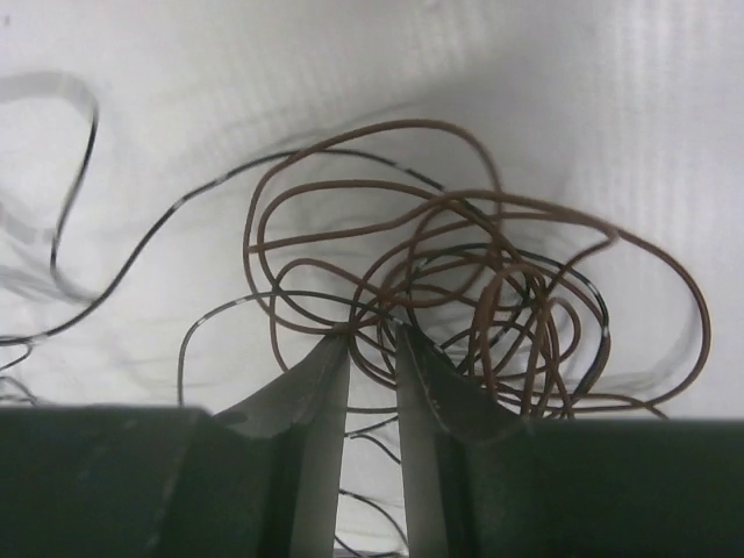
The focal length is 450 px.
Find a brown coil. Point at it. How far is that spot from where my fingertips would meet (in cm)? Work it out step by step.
Where the fingertips would meet: at (369, 338), depth ≈ 14.9 cm
Brown coil: at (500, 264), depth ≈ 12.9 cm
Ahead = object depth - fingertip depth = 12.9 - 14.9 = -2.0 cm
Right of the fingertips ≈ 3.7 cm
Down from the fingertips ≈ -2.3 cm
Distance = √(ahead² + right² + down²) = √((-2.0)² + 3.7² + (-2.3)²) = 4.8 cm
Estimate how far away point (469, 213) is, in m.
0.12
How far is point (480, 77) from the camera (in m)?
0.11
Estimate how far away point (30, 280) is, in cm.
19.6
